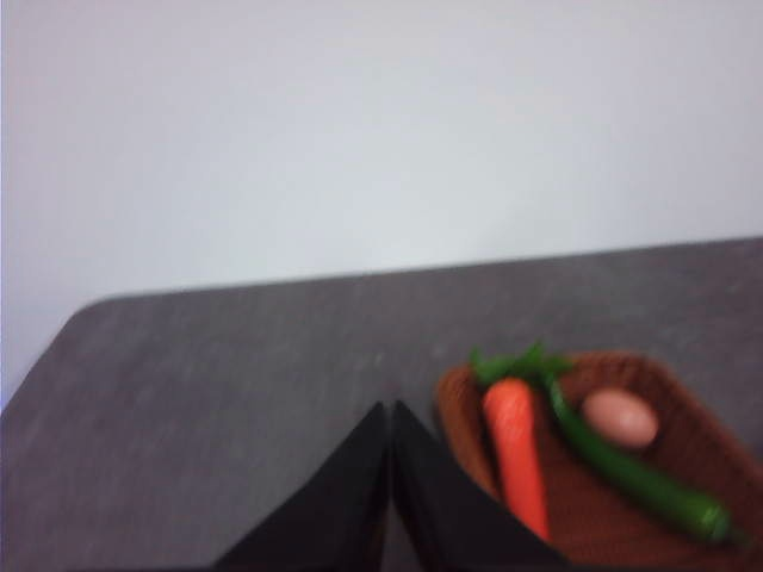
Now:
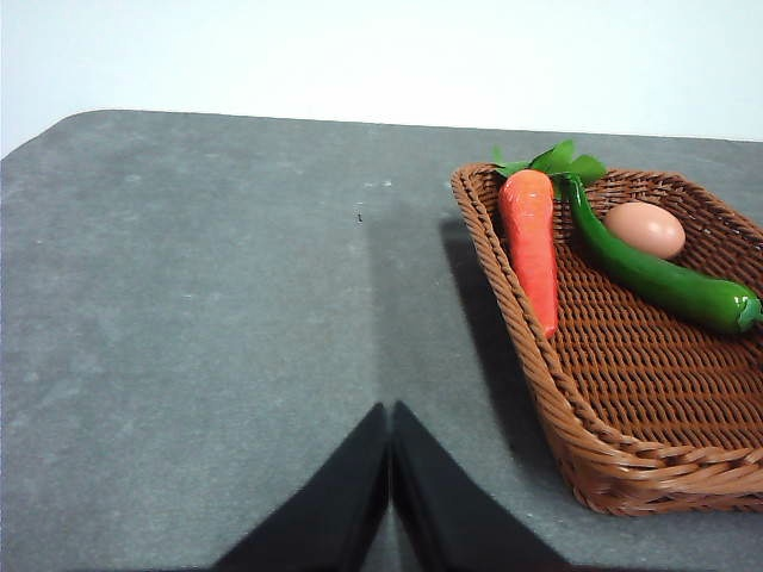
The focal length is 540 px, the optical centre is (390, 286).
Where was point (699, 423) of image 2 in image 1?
out of view
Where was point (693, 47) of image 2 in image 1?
[645, 171]
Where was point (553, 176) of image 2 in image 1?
[529, 375]
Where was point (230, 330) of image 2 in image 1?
out of view
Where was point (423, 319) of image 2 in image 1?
hidden
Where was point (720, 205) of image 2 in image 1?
[683, 393]
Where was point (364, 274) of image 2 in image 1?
hidden
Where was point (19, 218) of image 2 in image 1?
[46, 467]
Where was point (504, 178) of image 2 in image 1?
[485, 385]
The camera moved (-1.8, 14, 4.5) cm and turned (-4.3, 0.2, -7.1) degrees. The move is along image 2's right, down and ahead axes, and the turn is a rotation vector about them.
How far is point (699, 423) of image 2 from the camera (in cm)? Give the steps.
In image 1: out of view, so can't triangulate
Estimated depth: about 28.1 cm
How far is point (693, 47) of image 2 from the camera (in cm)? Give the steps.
In image 1: (645, 171)
Lens distortion: small
With the camera's turn undone = (645, 171) rotated by (4.3, -0.2, 7.1) degrees = (662, 161)
Disparity in y = 161 - 47 = 114 px
Pixels from centre = 161 - 286 = -125 px
Depth = (focal length * move down - pixels from centre * move ahead) / disparity = (540 * 14 - (-125) * 4.5) / 114 = (7560 - (-562.5)) / 114 = 8122.5 / 114 = 71.2 cm
